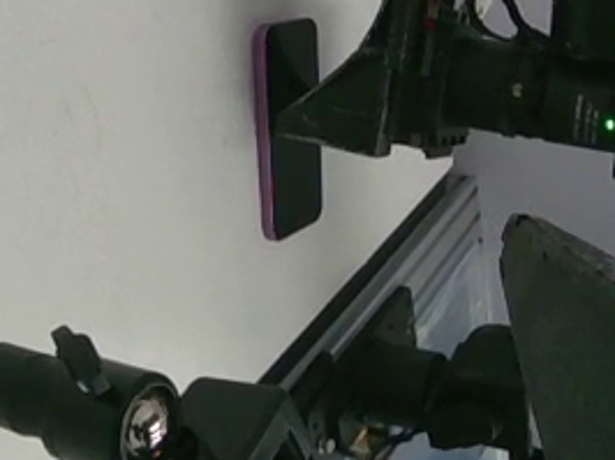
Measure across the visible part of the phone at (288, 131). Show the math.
True size: about 14.5 cm
Endpoints: (285, 22), (291, 234)
Size in the image = sqrt((291 - 285)^2 + (234 - 22)^2) = 212 px
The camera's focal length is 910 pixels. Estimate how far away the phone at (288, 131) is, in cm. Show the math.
Distance from the camera = focal length * true size / size in the image = 910 * 14.5 / 212 = 62.2 cm
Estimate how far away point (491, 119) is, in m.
0.539
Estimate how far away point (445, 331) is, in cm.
89.5
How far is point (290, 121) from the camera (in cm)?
57.0
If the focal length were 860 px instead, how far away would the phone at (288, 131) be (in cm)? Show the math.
Distance from the camera = focal length * true size / size in the image = 860 * 14.5 / 212 = 58.8 cm
